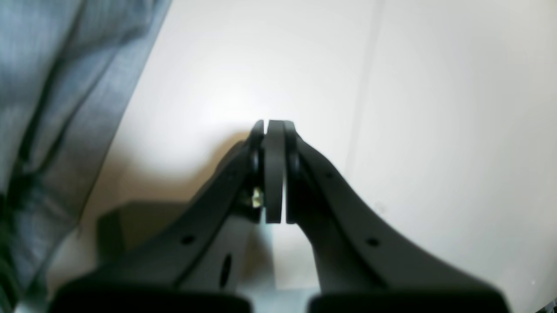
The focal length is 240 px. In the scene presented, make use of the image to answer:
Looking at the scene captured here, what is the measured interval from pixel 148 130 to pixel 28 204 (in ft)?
0.184

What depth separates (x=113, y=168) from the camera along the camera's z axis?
111mm

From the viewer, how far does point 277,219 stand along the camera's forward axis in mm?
92

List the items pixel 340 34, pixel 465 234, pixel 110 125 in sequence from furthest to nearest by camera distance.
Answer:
pixel 465 234 > pixel 340 34 > pixel 110 125

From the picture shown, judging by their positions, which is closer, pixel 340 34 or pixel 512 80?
pixel 340 34

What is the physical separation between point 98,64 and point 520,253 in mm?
391

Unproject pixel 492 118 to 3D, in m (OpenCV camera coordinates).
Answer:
(0.192, -0.035, 0.213)

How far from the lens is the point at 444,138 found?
0.631ft

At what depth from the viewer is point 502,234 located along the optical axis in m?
0.233

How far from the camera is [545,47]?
238 millimetres

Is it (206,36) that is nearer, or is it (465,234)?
(206,36)

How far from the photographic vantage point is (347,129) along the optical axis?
0.516 ft

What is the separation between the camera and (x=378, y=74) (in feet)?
0.534

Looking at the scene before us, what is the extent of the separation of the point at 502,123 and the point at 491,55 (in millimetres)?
63

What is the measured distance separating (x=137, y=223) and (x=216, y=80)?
0.082 m

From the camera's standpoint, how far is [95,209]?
0.358 ft

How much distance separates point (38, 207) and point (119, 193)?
0.099ft

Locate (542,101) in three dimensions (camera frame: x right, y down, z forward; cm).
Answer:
(27.4, -5.8, 24.3)

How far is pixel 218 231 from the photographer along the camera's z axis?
6.1 cm

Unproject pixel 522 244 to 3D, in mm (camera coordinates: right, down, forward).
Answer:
(257, 93, 248)

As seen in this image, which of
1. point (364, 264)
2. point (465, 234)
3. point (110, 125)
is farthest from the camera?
point (465, 234)

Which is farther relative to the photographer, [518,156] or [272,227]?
[518,156]

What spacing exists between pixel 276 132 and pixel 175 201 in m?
0.065
